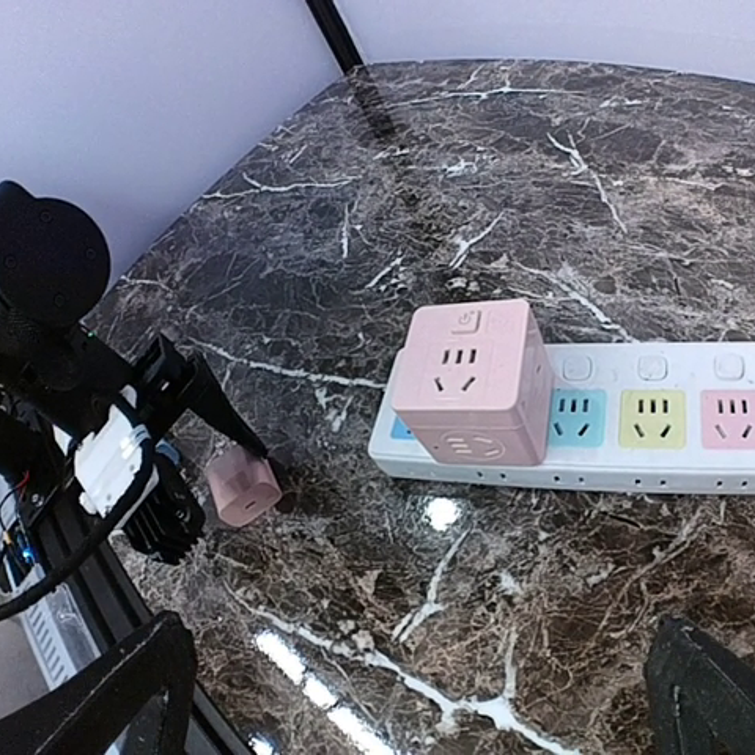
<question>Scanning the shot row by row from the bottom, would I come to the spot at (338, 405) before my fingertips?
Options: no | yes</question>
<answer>no</answer>
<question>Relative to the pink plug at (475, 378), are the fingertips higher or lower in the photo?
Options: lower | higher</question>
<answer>lower</answer>
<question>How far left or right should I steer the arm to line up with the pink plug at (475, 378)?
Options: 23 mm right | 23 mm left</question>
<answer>23 mm right</answer>
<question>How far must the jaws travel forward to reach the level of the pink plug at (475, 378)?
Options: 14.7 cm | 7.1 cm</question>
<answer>14.7 cm</answer>
